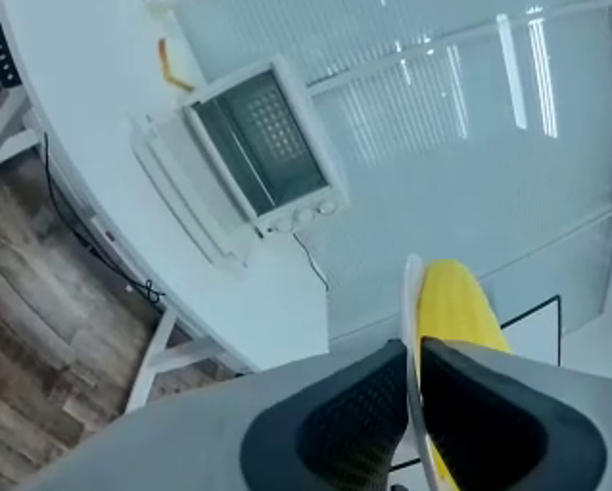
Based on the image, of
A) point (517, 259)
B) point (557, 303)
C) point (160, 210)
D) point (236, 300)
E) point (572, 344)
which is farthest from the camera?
point (572, 344)

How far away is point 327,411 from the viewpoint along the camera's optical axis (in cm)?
7.1

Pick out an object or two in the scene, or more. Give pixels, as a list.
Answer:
- food (455, 305)

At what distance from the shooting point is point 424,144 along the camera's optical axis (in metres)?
0.94

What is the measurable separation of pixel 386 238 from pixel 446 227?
263mm

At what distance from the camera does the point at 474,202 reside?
104.5cm

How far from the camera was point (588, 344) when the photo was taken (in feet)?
5.23

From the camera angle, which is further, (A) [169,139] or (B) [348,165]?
(B) [348,165]

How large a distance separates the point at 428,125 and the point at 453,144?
129mm

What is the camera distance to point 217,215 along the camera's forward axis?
71.5cm

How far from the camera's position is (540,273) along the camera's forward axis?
1.24 metres

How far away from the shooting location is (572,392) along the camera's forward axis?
51 millimetres

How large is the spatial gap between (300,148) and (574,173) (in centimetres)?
123.2

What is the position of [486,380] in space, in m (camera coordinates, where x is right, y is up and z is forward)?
(0.046, -0.039, 0.066)

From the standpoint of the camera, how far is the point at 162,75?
63.5cm

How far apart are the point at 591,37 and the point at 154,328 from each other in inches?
87.63

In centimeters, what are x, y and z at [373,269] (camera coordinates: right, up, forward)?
(29.2, -11.2, 127.7)

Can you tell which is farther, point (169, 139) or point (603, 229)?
point (603, 229)
